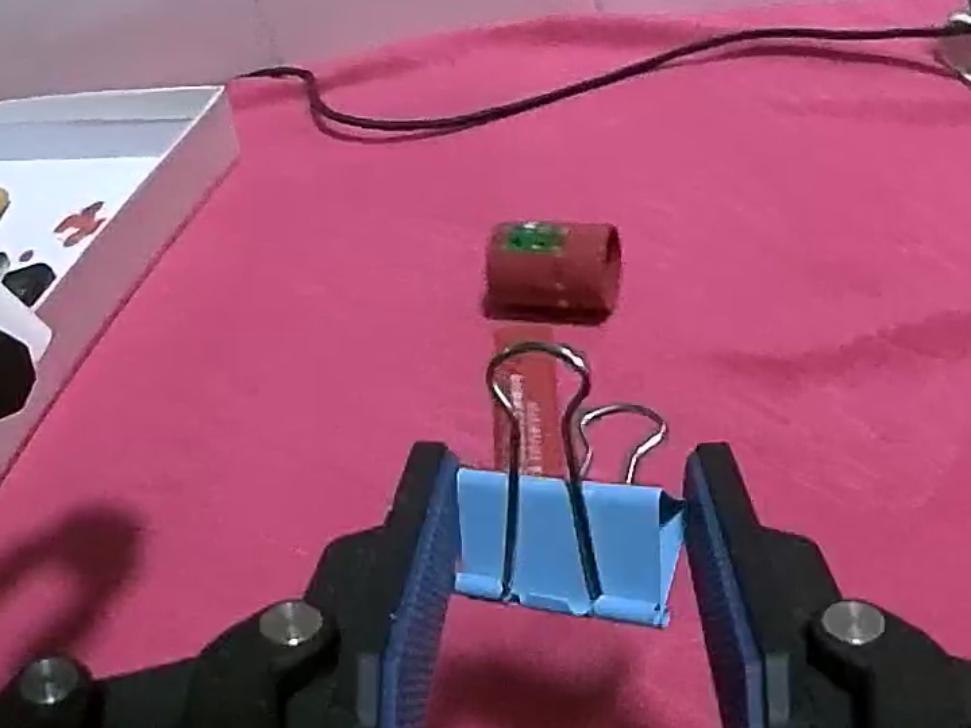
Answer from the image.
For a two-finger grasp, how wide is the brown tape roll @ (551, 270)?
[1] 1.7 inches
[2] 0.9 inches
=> 1
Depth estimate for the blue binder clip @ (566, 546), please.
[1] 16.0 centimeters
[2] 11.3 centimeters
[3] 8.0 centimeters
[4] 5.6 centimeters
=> 2
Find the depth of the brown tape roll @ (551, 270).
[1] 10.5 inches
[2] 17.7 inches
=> 1
